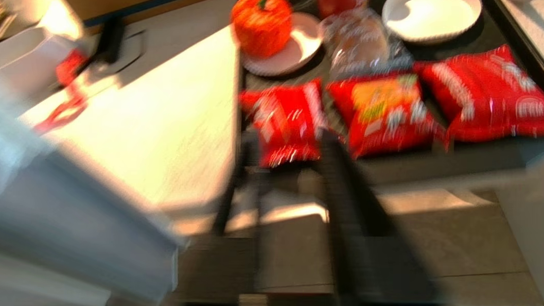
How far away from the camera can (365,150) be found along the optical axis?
310 millimetres

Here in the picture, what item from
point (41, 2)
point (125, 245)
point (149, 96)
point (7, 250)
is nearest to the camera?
point (7, 250)

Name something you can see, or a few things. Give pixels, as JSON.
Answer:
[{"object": "white dish", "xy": [431, 9]}]

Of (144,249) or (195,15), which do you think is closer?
(144,249)

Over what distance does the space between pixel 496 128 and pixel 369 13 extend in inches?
7.66

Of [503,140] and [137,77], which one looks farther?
[137,77]

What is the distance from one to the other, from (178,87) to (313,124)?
22.7 cm

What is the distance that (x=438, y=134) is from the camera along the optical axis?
306mm

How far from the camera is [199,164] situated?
0.381 metres

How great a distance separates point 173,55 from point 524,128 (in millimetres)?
448

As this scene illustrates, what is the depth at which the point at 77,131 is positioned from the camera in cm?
46.2

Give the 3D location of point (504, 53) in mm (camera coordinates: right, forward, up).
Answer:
(228, 329, 97)

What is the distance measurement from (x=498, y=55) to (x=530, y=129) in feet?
0.286

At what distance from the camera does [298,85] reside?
39.6cm

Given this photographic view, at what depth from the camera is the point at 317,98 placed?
0.358 metres

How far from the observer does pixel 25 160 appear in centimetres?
20.0

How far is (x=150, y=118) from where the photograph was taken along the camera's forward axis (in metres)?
0.443

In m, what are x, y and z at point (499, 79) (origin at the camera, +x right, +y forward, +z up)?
(0.206, 0.304, 0.066)
